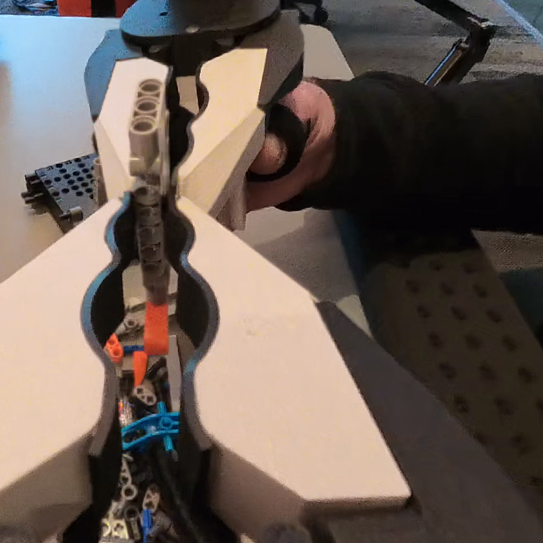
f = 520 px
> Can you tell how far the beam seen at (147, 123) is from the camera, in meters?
About 0.125 m
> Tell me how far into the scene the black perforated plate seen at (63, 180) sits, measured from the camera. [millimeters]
About 380 mm
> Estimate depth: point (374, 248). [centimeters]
About 40.3 cm
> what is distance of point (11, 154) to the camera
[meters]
About 0.426 m
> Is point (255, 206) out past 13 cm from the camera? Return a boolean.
True
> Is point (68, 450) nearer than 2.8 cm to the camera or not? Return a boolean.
False
